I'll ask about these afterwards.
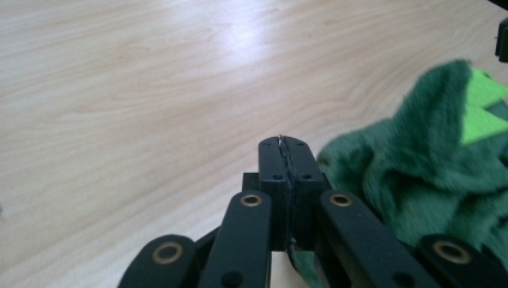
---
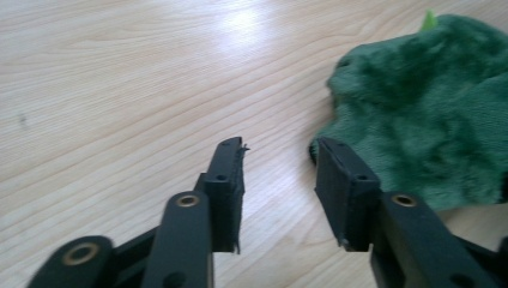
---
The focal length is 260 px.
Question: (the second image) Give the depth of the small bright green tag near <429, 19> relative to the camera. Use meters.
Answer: It's about 0.189 m away.

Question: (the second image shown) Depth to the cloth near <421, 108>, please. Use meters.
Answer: Approximately 0.156 m.

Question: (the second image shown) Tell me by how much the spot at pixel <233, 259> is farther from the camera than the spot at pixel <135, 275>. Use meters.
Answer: Depth difference is 0.086 m.

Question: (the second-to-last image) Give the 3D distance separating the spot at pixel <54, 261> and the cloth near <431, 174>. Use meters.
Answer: About 0.229 m.

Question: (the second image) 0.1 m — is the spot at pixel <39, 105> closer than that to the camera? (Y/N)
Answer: N

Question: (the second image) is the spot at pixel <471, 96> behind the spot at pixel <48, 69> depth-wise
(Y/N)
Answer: N

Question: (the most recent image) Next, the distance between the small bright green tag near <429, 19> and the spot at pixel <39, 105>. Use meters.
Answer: The distance is about 0.289 m.

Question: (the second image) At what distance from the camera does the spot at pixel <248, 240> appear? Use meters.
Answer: I'd estimate 0.151 m.

